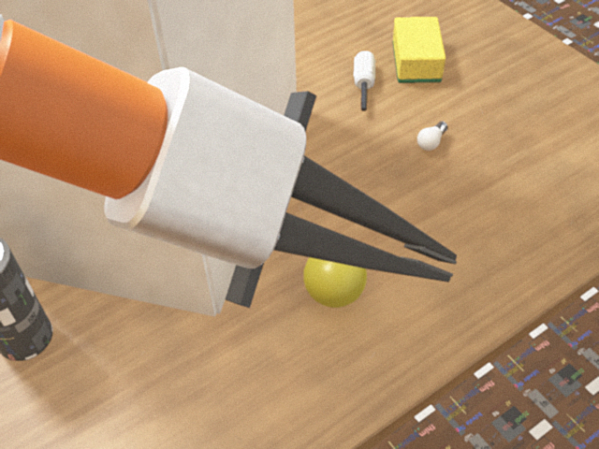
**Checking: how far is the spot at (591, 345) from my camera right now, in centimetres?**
About 159.0 cm.

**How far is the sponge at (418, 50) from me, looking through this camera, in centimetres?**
About 90.4 cm.

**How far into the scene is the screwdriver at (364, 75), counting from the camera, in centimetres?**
About 89.9 cm.

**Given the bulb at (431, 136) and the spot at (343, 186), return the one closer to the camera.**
The spot at (343, 186).

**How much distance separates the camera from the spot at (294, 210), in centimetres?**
About 79.6 cm.

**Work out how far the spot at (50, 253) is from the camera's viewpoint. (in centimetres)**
About 69.6 cm.

